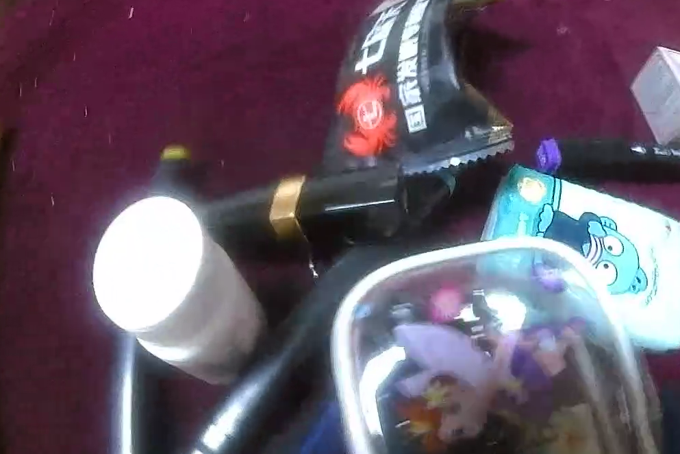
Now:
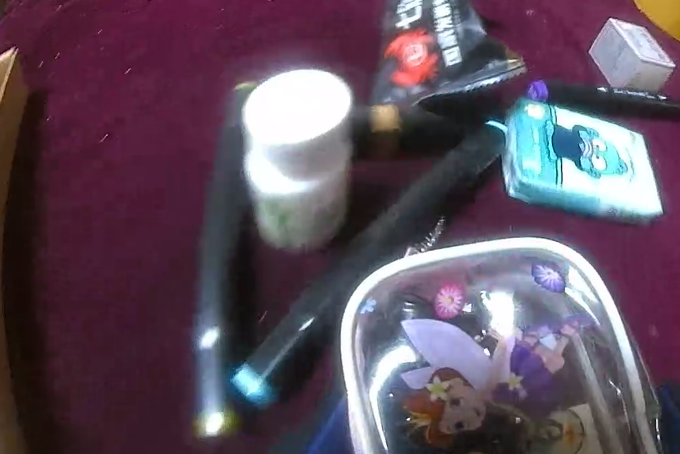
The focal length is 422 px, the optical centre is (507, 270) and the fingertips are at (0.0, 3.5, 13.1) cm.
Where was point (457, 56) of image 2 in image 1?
[421, 119]
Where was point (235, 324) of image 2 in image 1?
[151, 439]
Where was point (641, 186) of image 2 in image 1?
[663, 309]
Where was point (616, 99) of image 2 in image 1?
[656, 161]
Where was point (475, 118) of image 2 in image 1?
[443, 205]
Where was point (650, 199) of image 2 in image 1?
[671, 327]
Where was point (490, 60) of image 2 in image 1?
[467, 126]
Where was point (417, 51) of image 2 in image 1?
[372, 109]
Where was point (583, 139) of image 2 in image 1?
[591, 236]
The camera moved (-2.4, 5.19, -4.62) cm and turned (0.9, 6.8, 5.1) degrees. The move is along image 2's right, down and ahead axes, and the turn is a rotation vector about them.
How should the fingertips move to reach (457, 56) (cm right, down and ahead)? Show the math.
Same point in image 1: (421, 119)
Lens distortion: noticeable, but triangulation still works here
With the camera's turn undone = (421, 119) rotated by (-0.9, -6.8, -5.1) degrees = (355, 132)
Shift in x = 355 - 457 = -102 px
Pixels from centre = 355 - 507 = -152 px
Depth = (focal length × move right - pixels from centre × move ahead) / shift = (422 × (-2.4) - (-152) × (-4.62)) / (-102) = (-1012.8 - 702.24) / (-102) = -1715.04 / (-102) = 16.8 cm
Right of the camera ≈ -2.2 cm
Down from the camera ≈ -9.4 cm
Offset = (right, down, depth) - fingertips = (-2.2, -9.4, 16.8) - (0.0, 3.5, 13.1) = (-2.2, -12.9, 3.7) cm
Would the fingertips close on that exact spot? no
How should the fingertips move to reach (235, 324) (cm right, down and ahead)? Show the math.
Same point in image 1: (151, 439)
Lens distortion: too large to triangulate
Depth by eye ≈ 11.3 cm
Right of the camera ≈ -8.6 cm
Down from the camera ≈ 1.7 cm
Offset = (right, down, depth) - fingertips = (-8.6, 1.7, 11.3) - (0.0, 3.5, 13.1) = (-8.6, -1.8, -1.8) cm
Would the fingertips close on that exact spot? no
